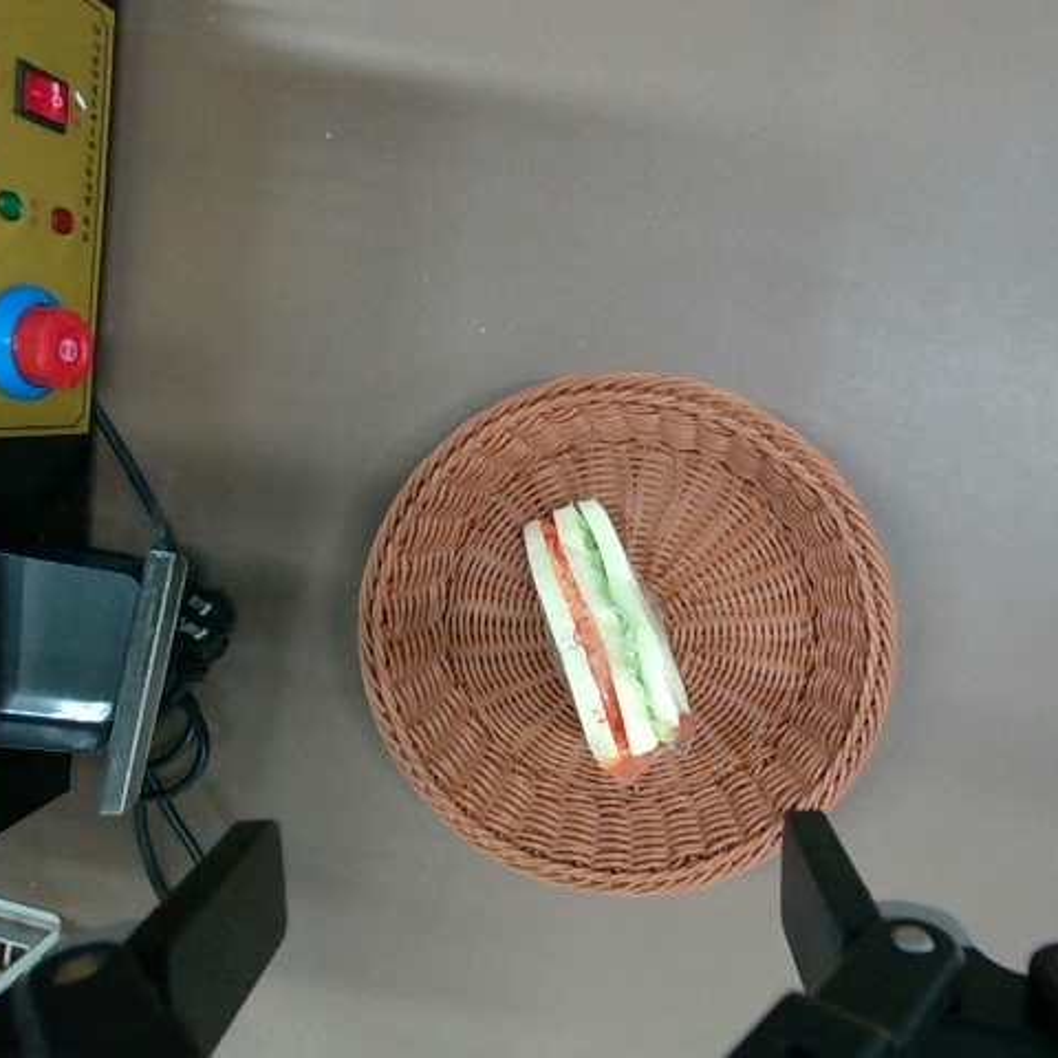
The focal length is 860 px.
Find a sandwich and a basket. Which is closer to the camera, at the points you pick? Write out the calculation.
Sandwich: pixel (607, 642), depth ≈ 42.2 cm
Basket: pixel (437, 664), depth ≈ 50.5 cm
Compare the depths: 42.2 < 50.5
Answer: sandwich
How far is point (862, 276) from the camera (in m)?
0.480
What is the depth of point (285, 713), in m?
0.536
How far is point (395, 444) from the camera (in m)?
0.506
